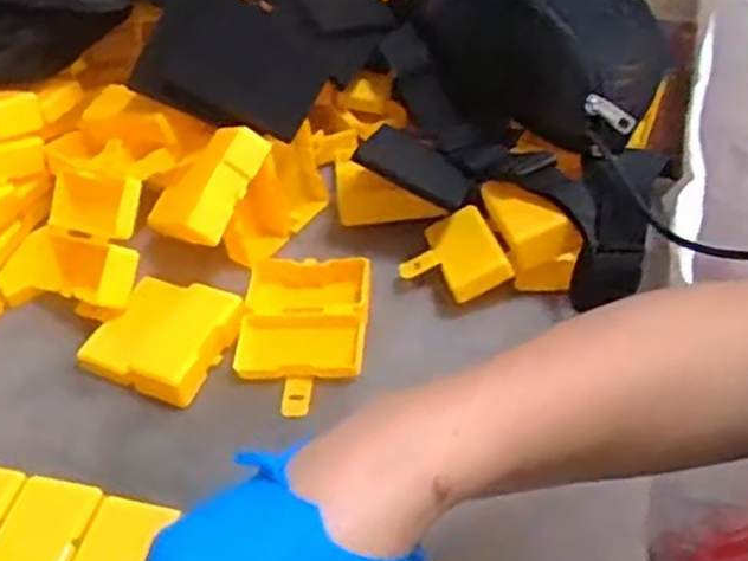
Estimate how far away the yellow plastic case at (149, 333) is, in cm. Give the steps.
Opposite edges: (97, 327), (208, 374)
Actual span ≈ 8.1 cm
Apparent span = √((208 − 97)² + (374 − 327)²) = 121 px
Focal length ≈ 890 px
Distance = focal length × actual span / apparent span = 890 × 8.1 / 121 = 59.6 cm
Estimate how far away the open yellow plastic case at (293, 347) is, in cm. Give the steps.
Opposite edges: (301, 259), (301, 417)
Actual span ≈ 10.5 cm
Apparent span = 417 − 259 = 158 px
Distance = focal length × actual span / apparent span = 890 × 10.5 / 158 = 59.1 cm
